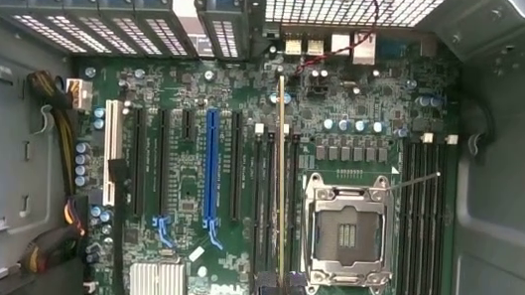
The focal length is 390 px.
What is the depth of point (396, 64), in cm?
32.9
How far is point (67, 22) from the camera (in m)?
0.244
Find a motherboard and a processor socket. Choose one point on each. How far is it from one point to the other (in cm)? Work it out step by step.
Motherboard: pixel (369, 130), depth ≈ 32.8 cm
Processor socket: pixel (346, 228), depth ≈ 32.8 cm
Gap in the image plane ≈ 8.5 cm
Depth gap = 32.8 - 32.8 = 0.0 cm
Distance = √(gap in the image plane² + depth gap²) = √(8.5² + 0.0²) = 8.5 cm
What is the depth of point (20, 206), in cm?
26.7
